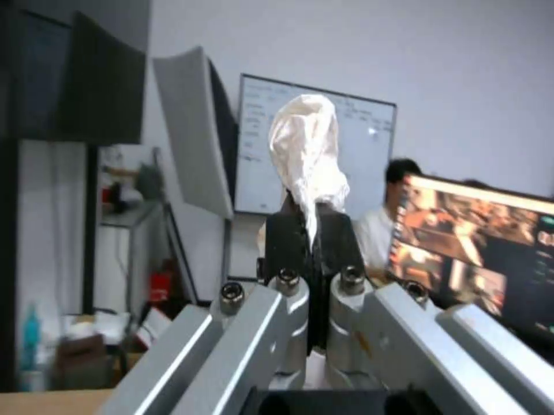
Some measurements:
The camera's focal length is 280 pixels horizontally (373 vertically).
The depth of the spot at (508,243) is 1.02 m.
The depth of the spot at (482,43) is 2.92 m.
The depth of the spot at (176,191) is 2.80 m.
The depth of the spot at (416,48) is 2.87 m.
